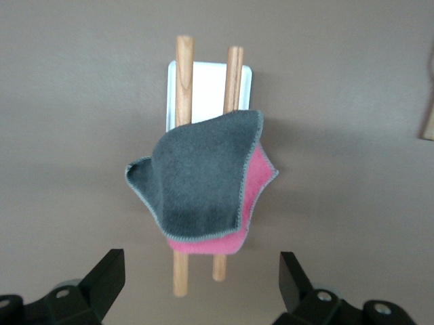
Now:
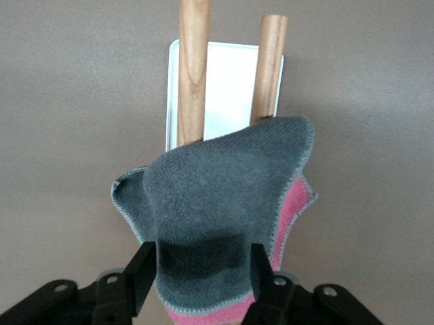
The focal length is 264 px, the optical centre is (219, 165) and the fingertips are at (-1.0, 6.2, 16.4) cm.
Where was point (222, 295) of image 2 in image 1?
[206, 229]
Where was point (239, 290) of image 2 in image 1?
[218, 228]
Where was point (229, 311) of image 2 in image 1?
[211, 243]
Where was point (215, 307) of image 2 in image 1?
[201, 237]
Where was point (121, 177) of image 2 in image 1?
[132, 163]
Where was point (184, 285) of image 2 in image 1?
[180, 219]
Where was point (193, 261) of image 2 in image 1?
[186, 202]
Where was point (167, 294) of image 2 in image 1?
[168, 228]
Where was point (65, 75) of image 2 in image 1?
[90, 87]
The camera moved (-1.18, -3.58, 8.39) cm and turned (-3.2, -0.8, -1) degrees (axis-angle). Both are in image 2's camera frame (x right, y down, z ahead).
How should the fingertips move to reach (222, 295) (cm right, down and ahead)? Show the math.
In image 1: (206, 229)
Lens distortion: small
Without the rotation = (206, 229) rotated by (3.2, 0.8, 1) degrees = (209, 213)
Parallax in y = 213 - 295 = -82 px
Pixels from centre = 213 - 165 = 48 px
Depth = (focal length * move down - pixels from centre * move ahead) / parallax = (264 * (-3.58) - 48 * 8.39) / (-82) = (-945.12 - 402.72) / (-82) = -1347.84 / (-82) = 16.4 cm
Right of the camera = (x - centre x) * depth / focal length = (222 - 219) * 16.4 / 264 = 0.2 cm
Down from the camera = (y - centre y) * depth / focal length = (295 - 165) * 16.4 / 264 = 8.1 cm
From the fingertips = (right, down, depth) - fingertips = (0.2, 8.1, 16.4) - (-1.0, 6.2, 16.4) = (1.2, 1.9, 0.0) cm
Between the fingers? no
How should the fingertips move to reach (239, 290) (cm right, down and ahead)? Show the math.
In image 1: (218, 228)
Lens distortion: small
Without the rotation = (218, 228) rotated by (3.2, 0.8, 1) degrees = (221, 213)
Parallax in y = 213 - 290 = -77 px
Pixels from centre = 213 - 165 = 48 px
Depth = (focal length * move down - pixels from centre * move ahead) / parallax = (264 * (-3.58) - 48 * 8.39) / (-77) = (-945.12 - 402.72) / (-77) = -1347.84 / (-77) = 17.5 cm
Right of the camera = (x - centre x) * depth / focal length = (239 - 219) * 17.5 / 264 = 1.3 cm
Down from the camera = (y - centre y) * depth / focal length = (290 - 165) * 17.5 / 264 = 8.3 cm
From the fingertips = (right, down, depth) - fingertips = (1.3, 8.3, 17.5) - (-1.0, 6.2, 16.4) = (2.3, 2.1, 1.1) cm
Between the fingers? no
